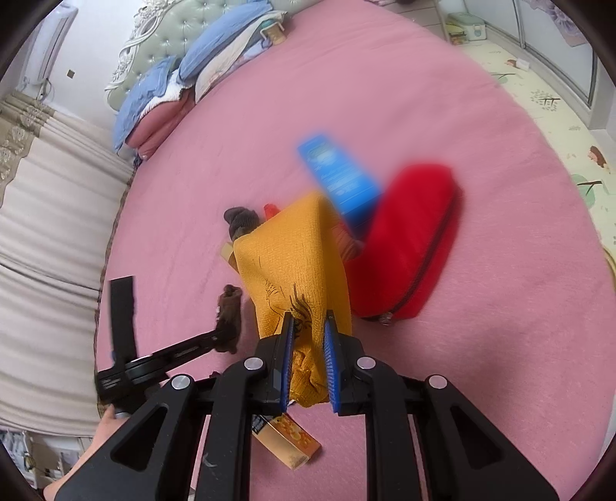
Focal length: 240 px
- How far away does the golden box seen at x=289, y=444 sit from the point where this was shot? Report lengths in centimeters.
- About 20.9 centimetres.
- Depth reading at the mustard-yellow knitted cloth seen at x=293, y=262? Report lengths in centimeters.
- Around 11.8 centimetres.
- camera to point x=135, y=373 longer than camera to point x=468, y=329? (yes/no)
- no
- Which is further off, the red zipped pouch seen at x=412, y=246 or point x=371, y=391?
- The red zipped pouch seen at x=412, y=246 is further.
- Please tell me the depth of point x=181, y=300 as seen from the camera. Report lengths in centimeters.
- About 46.1 centimetres from the camera.
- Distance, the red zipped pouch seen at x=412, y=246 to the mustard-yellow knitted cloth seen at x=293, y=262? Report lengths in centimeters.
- It comes to 13.5 centimetres.
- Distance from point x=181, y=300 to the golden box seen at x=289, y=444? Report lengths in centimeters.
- They're about 37.6 centimetres apart.
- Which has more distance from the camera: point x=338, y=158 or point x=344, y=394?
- Point x=338, y=158 is more distant.
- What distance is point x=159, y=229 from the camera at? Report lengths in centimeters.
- The depth is 66.0 centimetres.
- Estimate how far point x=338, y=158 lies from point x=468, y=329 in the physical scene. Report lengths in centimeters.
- Roughly 24.2 centimetres in a straight line.
